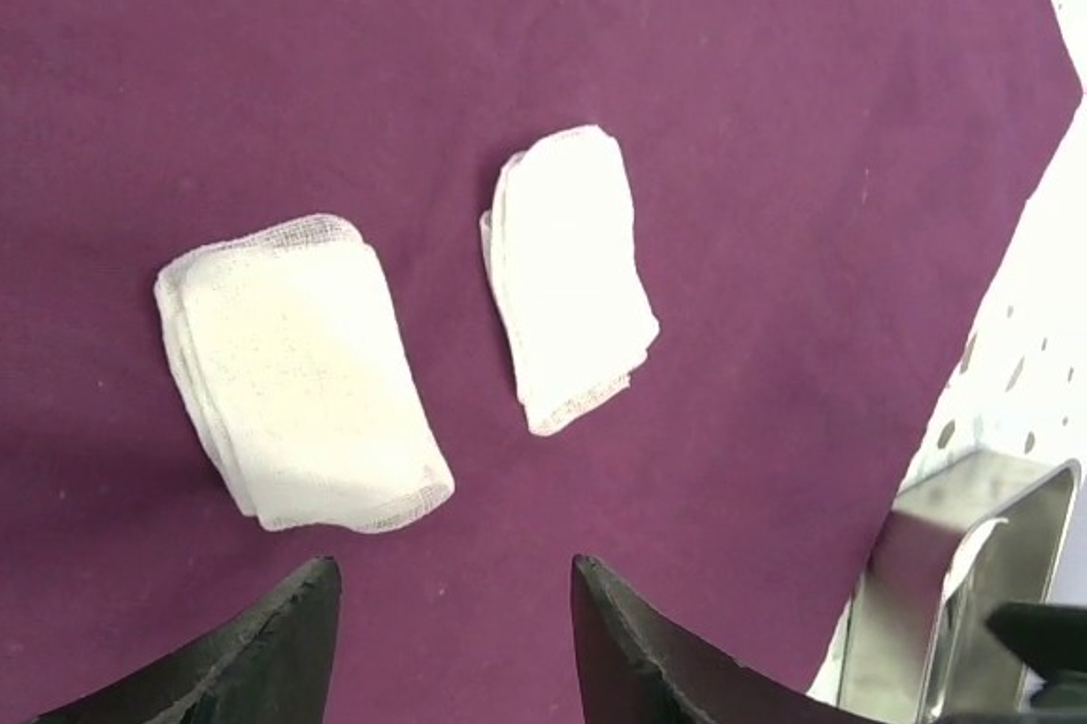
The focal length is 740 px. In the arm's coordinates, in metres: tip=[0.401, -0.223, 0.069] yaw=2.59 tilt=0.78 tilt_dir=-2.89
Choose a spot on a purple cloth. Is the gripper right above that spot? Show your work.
Purple cloth: at (838, 148)
Where the gripper would land: (369, 505)
Gap right in the picture ≈ 0.199 m
Gap up in the picture ≈ 0.093 m
Picture right, in the arm's axes = (cos(yaw), sin(yaw)) = (cos(2.59), sin(2.59)) = (-0.852, 0.524)
Picture up, in the arm's axes = (-sin(yaw), cos(yaw)) = (-0.524, -0.852)
Move = gap right * picture right + gap up * picture up = 0.199 * (-0.852, 0.524) + 0.093 * (-0.524, -0.852) = (-0.218, 0.025) m
New position = tip + move = (0.401, -0.223) + (-0.218, 0.025) = (0.183, -0.198) m
Distance to move = sqrt((-0.218)^2 + 0.025^2) = 0.219 m
Lined up (within 0.02 m)? 0.219 >= 0.02, so no
